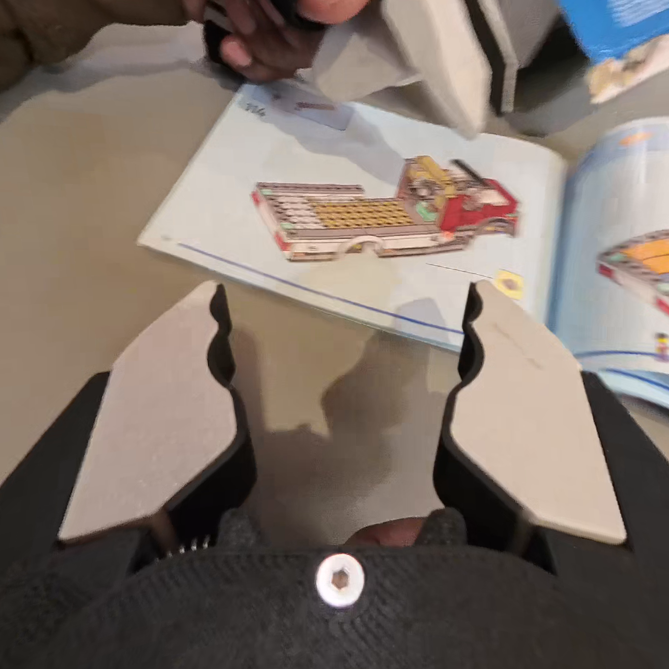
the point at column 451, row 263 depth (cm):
17.8
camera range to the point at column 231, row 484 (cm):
7.5
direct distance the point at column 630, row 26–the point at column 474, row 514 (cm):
24.2
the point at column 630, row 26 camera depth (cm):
17.6
